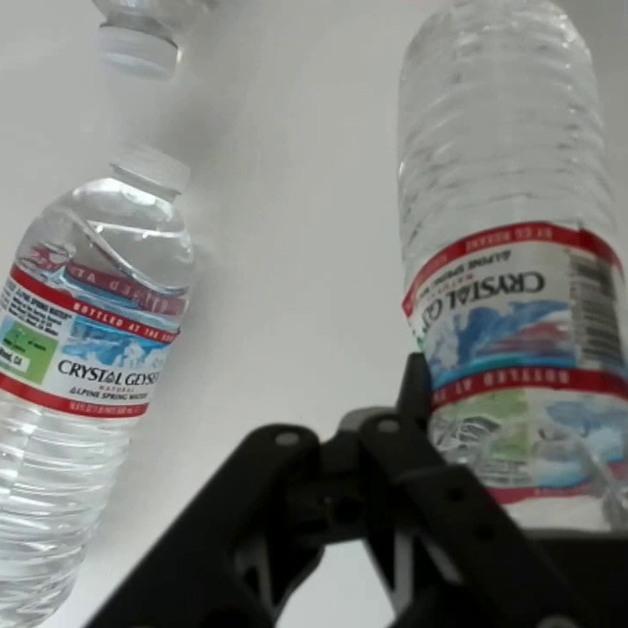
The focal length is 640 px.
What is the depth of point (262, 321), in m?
0.287
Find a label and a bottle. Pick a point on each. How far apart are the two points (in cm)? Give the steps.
Label: at (69, 356), depth ≈ 21.8 cm
Bottle: at (92, 302), depth ≈ 22.1 cm
Gap in the image plane ≈ 1.9 cm
Depth gap = 22.1 − 21.8 = 0.3 cm
Total distance = √(gap in the image plane² + depth gap²) = √(1.9² + 0.3²) = 1.9 cm
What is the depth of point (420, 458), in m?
0.112
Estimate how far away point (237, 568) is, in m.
0.088
